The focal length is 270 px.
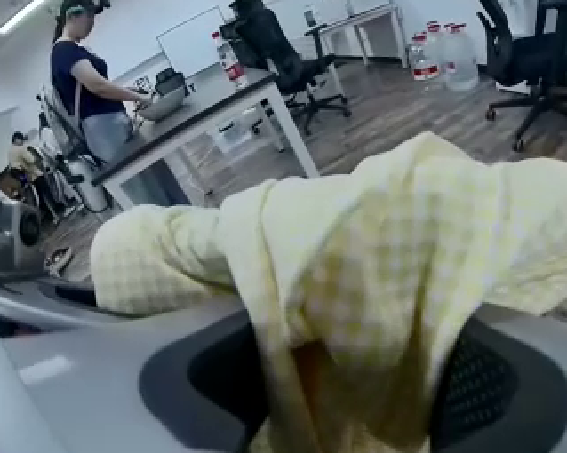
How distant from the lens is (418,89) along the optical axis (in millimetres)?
1839

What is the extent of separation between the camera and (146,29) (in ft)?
11.840

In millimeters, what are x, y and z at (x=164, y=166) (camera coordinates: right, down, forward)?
(-755, -348, 1670)

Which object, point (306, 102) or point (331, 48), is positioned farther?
point (331, 48)

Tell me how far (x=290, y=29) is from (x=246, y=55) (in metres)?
2.924

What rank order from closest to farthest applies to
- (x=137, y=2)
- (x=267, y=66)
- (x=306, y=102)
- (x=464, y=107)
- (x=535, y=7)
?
(x=535, y=7), (x=464, y=107), (x=267, y=66), (x=306, y=102), (x=137, y=2)

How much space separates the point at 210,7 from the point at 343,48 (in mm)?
2401

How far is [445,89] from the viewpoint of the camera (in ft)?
5.367

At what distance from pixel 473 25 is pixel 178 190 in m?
2.528

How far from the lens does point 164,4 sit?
344.9 cm

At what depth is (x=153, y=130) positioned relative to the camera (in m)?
1.120

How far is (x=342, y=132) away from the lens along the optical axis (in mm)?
1932

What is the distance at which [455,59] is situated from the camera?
4.655ft

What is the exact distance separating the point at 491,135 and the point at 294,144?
3.519ft

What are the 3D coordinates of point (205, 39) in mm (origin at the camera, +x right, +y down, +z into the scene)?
(-1486, -3005, 3904)

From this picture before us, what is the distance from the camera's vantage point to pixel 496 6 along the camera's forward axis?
0.668 meters

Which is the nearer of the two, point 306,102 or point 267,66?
point 267,66

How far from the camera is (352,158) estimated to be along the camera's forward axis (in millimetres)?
1604

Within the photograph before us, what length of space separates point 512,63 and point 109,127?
6.516 ft

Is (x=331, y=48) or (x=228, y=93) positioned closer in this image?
(x=228, y=93)

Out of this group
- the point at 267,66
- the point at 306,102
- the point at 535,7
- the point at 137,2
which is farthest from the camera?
the point at 137,2

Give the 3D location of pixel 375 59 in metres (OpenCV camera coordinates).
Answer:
(1.135, -2.172, 2.907)

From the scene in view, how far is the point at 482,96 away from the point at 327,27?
1.500 metres
